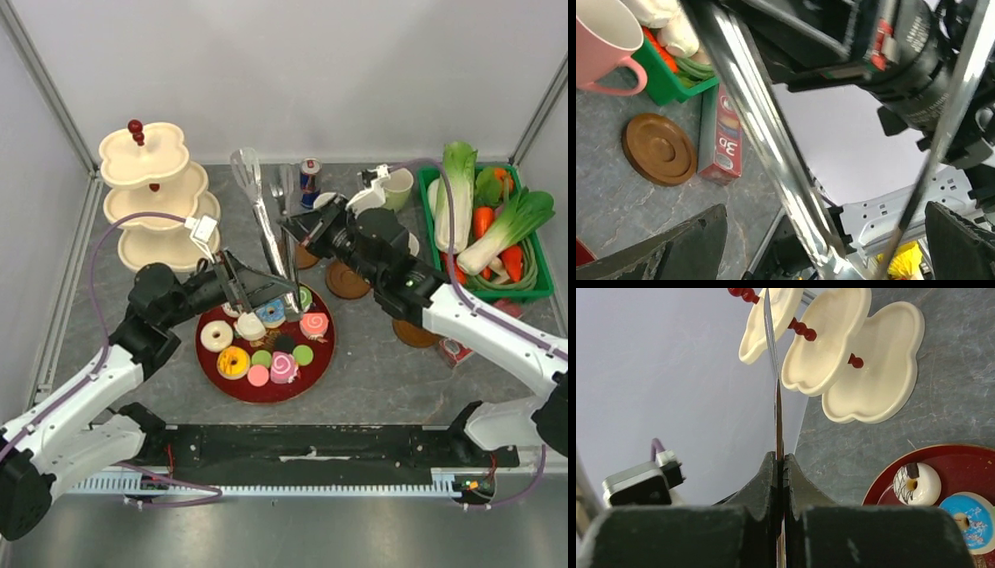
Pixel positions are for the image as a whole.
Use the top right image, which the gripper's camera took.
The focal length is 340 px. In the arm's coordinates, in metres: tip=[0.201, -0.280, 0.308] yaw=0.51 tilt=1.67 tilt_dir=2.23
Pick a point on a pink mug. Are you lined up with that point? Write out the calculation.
Pink mug: at (583, 43)
Spot straight below the gripper: (813, 218)
Offset right in the image ≈ -0.138 m
Offset up in the image ≈ 0.245 m
Image right, in the arm's axes = (cos(yaw), sin(yaw)) = (cos(0.51), sin(0.51)) = (0.873, 0.488)
Image up, in the arm's axes = (-sin(yaw), cos(yaw)) = (-0.488, 0.873)
Move = offset right * image right + offset up * image up = -0.138 * (0.873, 0.488) + 0.245 * (-0.488, 0.873) = (-0.240, 0.147) m
Target = tip + move = (0.201, -0.280) + (-0.240, 0.147) = (-0.039, -0.133) m
Distance to move = sqrt((-0.240)^2 + 0.147^2) = 0.281 m
Lined up (within 0.02 m)? 0.281 >= 0.02, so no
